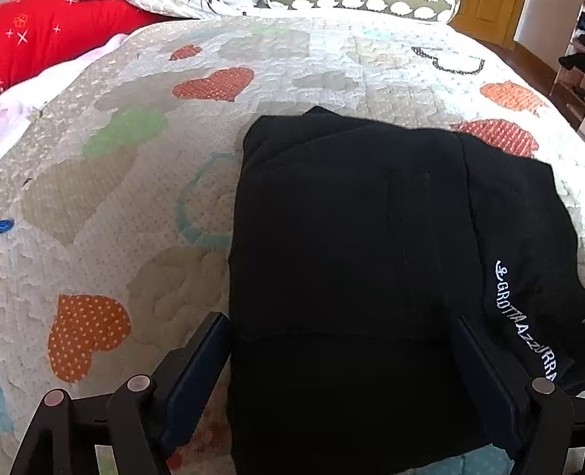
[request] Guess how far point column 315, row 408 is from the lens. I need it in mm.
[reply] about 100 millimetres
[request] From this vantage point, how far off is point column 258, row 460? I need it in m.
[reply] about 0.092 metres
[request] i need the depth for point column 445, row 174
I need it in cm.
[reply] about 15.2 centimetres
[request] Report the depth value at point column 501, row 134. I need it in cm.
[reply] about 25.3 centimetres
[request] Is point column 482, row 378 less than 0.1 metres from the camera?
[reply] yes
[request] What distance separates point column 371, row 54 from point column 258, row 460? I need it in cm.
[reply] about 44.2 centimetres
